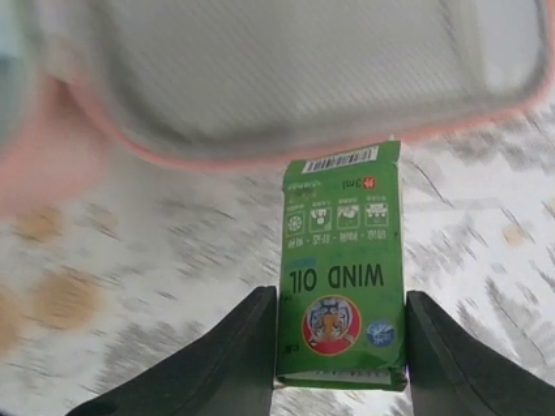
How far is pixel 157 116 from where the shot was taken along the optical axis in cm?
19.9

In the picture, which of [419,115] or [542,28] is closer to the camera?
[419,115]

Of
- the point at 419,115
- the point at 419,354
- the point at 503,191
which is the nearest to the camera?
the point at 419,354

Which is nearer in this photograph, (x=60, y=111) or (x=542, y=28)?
(x=60, y=111)

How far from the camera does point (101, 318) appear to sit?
0.919ft

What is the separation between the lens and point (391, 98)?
233 millimetres

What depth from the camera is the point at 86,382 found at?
280 millimetres

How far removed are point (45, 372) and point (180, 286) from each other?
0.076m

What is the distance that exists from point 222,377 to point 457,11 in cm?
21.5

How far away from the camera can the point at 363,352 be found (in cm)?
12.9

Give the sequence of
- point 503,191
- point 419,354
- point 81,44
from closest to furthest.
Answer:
point 419,354 → point 81,44 → point 503,191

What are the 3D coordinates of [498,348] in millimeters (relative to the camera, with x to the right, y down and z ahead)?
(116, 74, 280)

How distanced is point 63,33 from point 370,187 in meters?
0.118

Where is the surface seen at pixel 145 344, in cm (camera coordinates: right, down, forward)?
(-6.3, 6.7, 28.0)

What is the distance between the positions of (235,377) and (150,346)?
19.8 centimetres

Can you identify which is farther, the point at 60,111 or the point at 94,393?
the point at 94,393

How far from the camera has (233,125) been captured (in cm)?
20.9

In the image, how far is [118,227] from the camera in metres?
0.280

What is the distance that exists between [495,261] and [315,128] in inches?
5.08

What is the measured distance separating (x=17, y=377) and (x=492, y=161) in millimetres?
256

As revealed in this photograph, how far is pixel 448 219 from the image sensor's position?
0.280 metres

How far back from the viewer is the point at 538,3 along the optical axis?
0.264 metres

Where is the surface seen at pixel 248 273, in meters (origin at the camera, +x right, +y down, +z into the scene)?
(-0.013, 0.032, 0.280)
